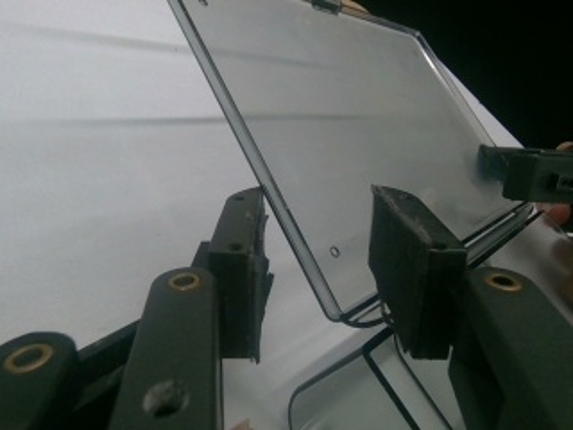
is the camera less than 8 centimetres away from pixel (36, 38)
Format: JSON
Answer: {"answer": false}
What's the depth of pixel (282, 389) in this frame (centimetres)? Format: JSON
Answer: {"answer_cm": 12.1}
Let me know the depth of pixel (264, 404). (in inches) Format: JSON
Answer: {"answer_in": 4.5}
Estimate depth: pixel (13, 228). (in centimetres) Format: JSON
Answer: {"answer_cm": 10.8}
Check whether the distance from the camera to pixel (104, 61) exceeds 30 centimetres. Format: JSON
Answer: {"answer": false}
